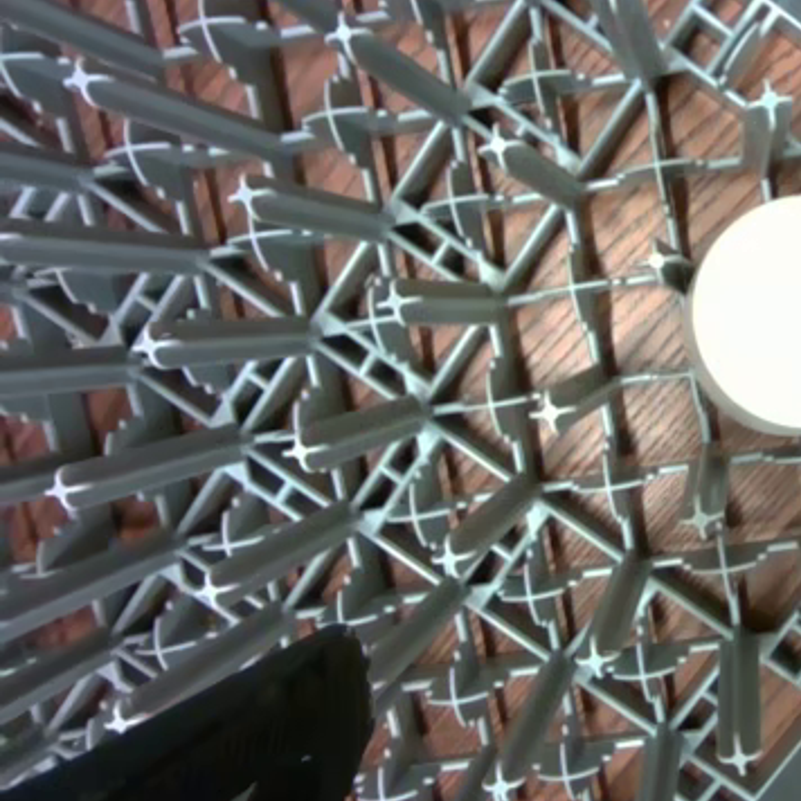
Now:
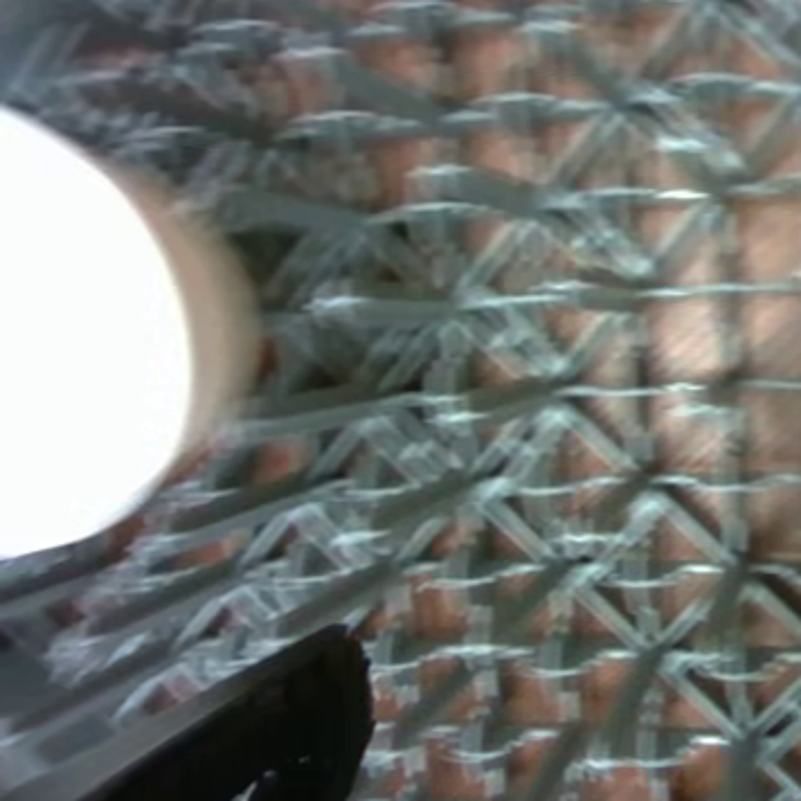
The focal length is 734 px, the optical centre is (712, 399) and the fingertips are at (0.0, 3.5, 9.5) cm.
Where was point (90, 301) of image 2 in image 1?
out of view
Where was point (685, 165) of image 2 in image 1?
[512, 166]
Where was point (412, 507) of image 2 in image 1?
[270, 554]
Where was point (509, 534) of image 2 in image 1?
[407, 562]
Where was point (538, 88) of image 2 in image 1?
[377, 103]
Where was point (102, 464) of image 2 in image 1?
out of view
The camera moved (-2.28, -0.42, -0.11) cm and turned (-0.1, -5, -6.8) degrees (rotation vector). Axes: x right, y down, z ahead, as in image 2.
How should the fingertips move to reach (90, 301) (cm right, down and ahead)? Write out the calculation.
Match in image 1: out of view, so can't triangulate
Depth by eye ≈ 20.1 cm
Right of the camera ≈ -17.3 cm
Down from the camera ≈ -2.7 cm
Offset = (right, down, depth) - fingertips = (-17.3, -2.7, 20.1) - (0.0, 3.5, 9.5) = (-17.3, -6.2, 10.6) cm
If I closed now, would that point be between the fingertips? no
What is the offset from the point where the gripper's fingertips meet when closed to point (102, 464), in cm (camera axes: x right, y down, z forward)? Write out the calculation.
Match in image 1: out of view, so can't triangulate
Depth by eye ≈ 20.2 cm
Right of the camera ≈ -17.1 cm
Down from the camera ≈ 1.8 cm
Offset = (right, down, depth) - fingertips = (-17.1, 1.8, 20.2) - (0.0, 3.5, 9.5) = (-17.1, -1.7, 10.7) cm
If I closed now, would that point be between the fingertips? no
